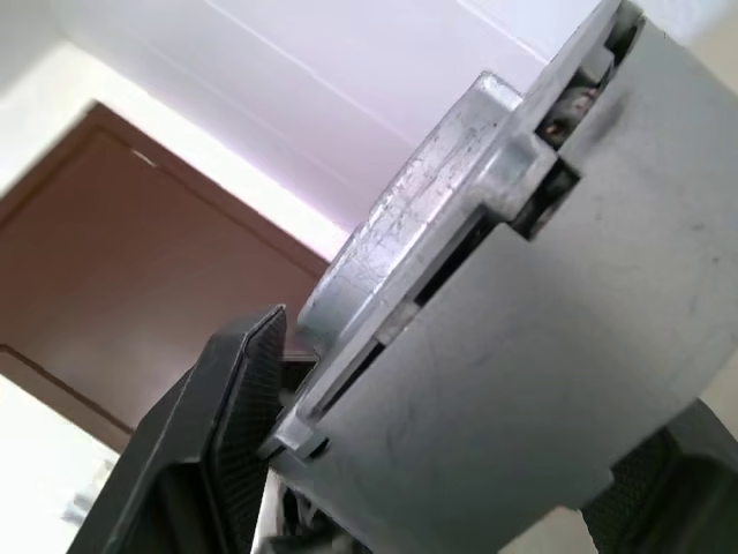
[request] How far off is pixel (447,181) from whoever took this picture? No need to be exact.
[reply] Pixel (447,181) sits about 74 mm away.
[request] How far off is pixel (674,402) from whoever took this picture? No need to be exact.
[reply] Pixel (674,402) sits about 61 mm away.
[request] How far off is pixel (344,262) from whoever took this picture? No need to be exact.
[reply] Pixel (344,262) sits about 83 mm away.
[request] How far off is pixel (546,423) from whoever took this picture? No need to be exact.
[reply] Pixel (546,423) sits about 63 mm away.
